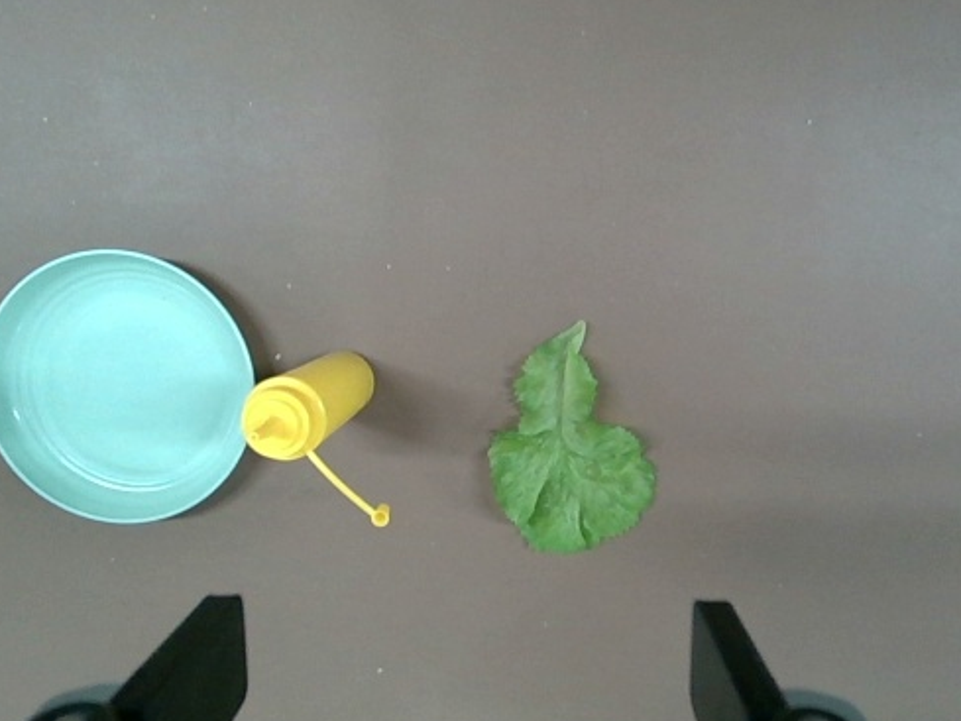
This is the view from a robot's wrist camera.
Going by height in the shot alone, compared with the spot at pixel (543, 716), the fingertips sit higher.
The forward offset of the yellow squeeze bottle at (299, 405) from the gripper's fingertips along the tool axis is 250mm.
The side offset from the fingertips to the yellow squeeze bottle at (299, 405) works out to 109mm left.
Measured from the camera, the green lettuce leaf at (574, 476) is 558mm away.
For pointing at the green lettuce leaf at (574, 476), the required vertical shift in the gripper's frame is down.
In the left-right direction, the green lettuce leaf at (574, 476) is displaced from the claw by 50mm right.
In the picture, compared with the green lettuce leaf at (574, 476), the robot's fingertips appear lower.
